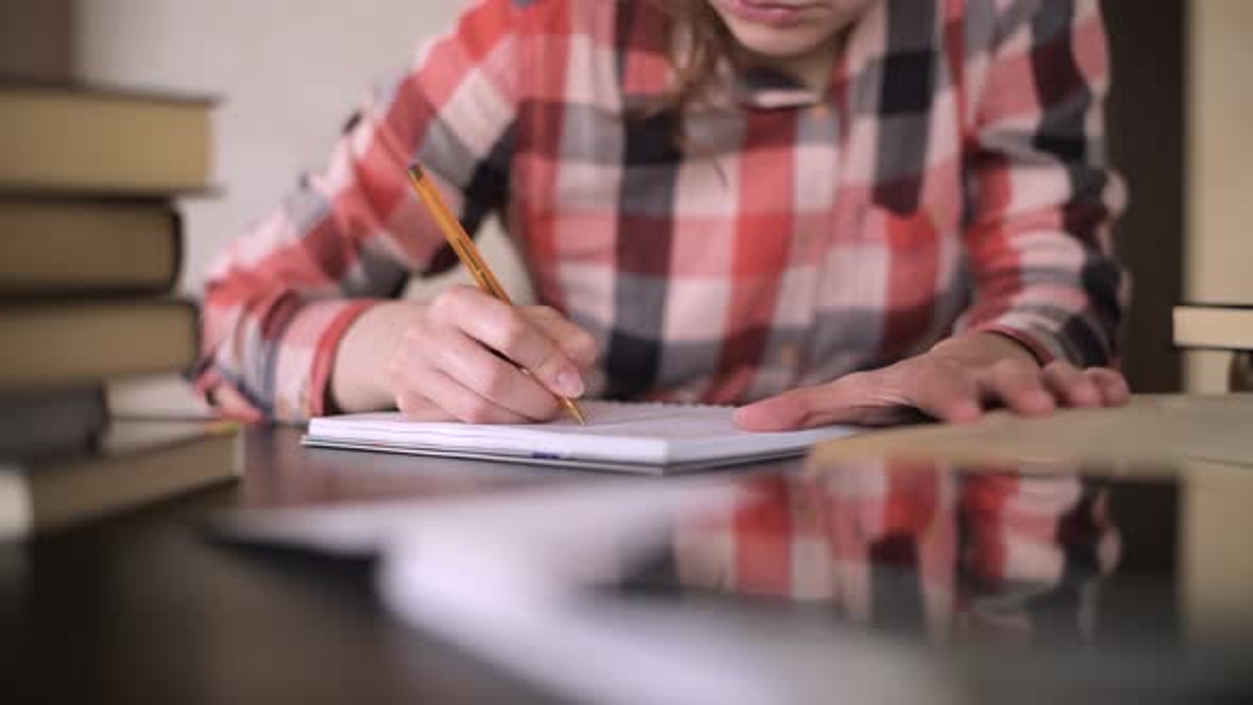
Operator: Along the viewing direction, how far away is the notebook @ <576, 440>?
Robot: The camera is 27.5 inches from the notebook @ <576, 440>.
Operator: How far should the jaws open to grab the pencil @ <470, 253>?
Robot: 0.3 inches wide.
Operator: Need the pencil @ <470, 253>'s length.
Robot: About 5.6 inches, I think.
